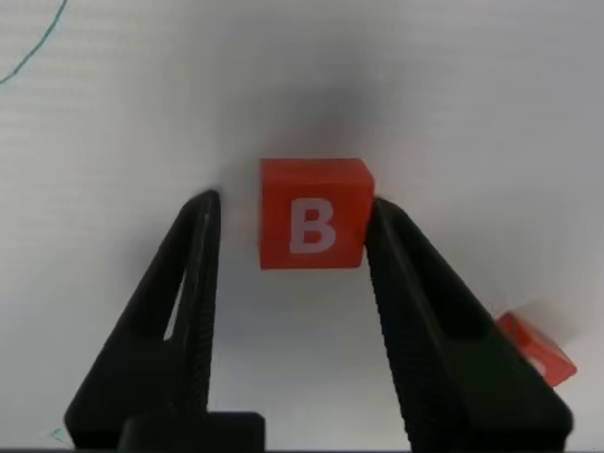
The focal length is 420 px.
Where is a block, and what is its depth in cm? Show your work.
Location: (318, 191)
Edges: (260, 213), (369, 213)
Span in the image = 369 − 260 = 109 px
Real span ≈ 3.0 cm
Distance = focal length × real span ÷ span in the image = 420 × 3.0 ÷ 109 = 11.6 cm
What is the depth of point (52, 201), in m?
0.13
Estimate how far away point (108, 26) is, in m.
0.10
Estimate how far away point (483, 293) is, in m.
0.15
